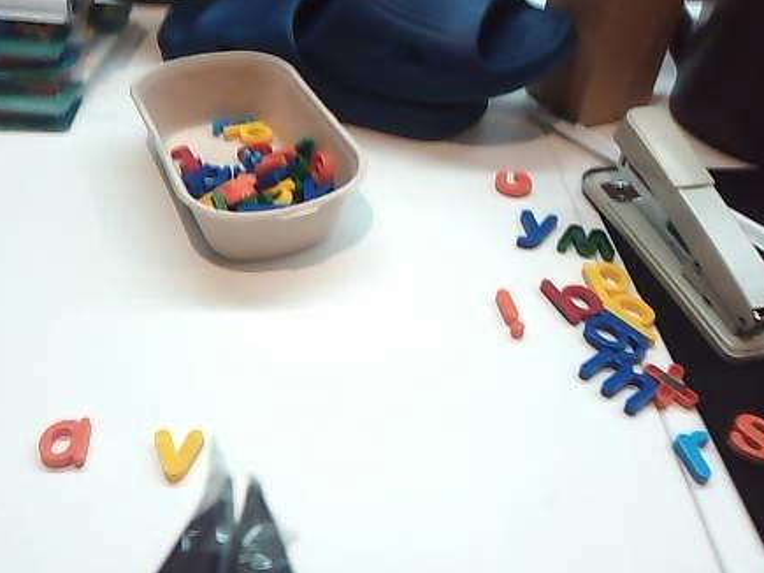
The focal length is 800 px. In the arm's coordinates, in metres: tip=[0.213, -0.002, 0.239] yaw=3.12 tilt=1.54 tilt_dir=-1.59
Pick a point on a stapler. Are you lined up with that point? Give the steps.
Stapler: at (694, 229)
Going straight down, the gripper lands: below the image
Offset right in the image ≈ 0.210 m
Offset up in the image ≈ 0.295 m
Image right, in the arm's axes = (cos(yaw), sin(yaw)) = (cos(3.12), sin(3.12)) = (-1.000, 0.022)
Image up, in the arm's axes = (-sin(yaw), cos(yaw)) = (-0.022, -1.000)
Move = offset right × image right + offset up × image up = 0.210 × (-1.000, 0.022) + 0.295 × (-0.022, -1.000) = (-0.216, -0.290) m
Goal = tip + move = (0.213, -0.002) + (-0.216, -0.290) = (-0.003, -0.292) m
Length of the move = √((-0.216)² + (-0.290)²) = 0.362 m
Lined up (within 0.02 m)? 0.362 ≥ 0.02, so no
